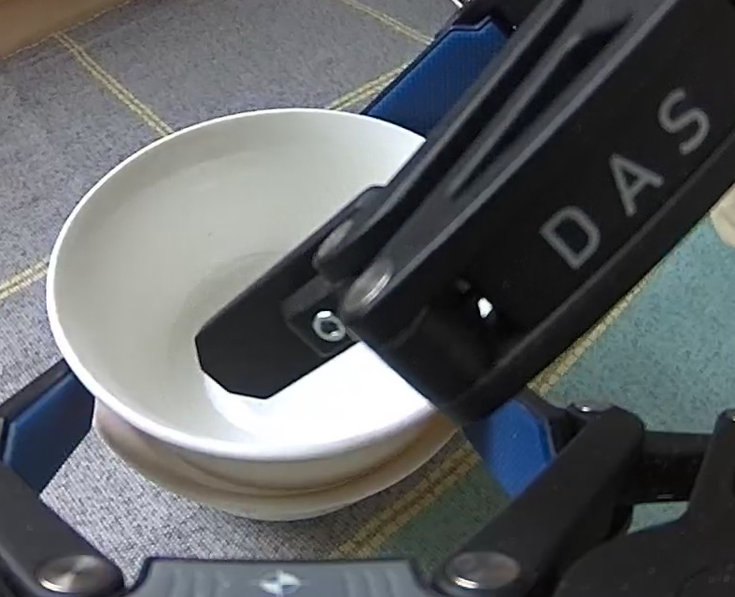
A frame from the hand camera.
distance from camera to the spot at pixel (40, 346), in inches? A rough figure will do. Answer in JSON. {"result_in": 9}
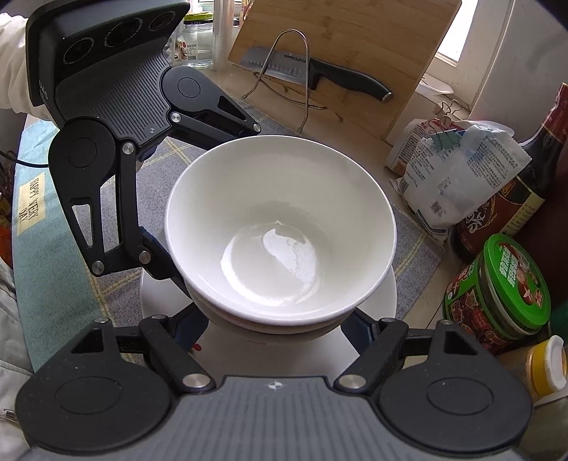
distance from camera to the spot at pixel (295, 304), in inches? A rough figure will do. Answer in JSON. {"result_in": 5}
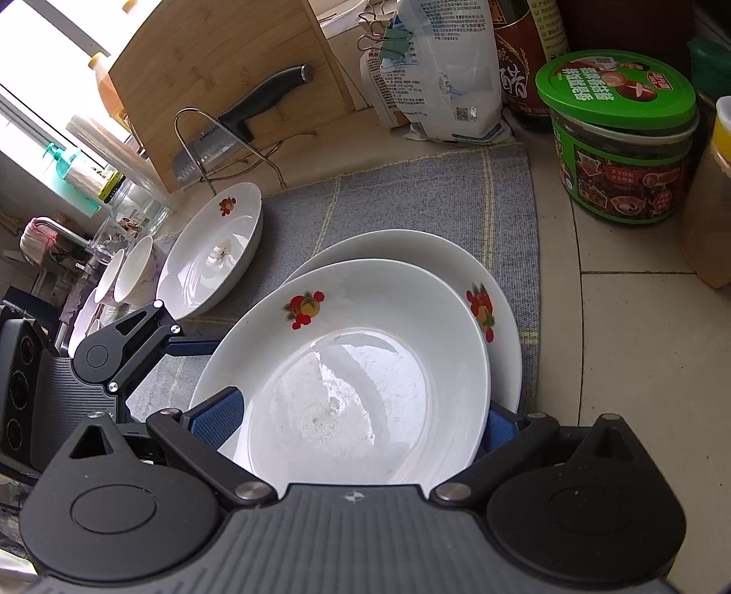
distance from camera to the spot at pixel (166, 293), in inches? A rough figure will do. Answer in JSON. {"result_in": 14}
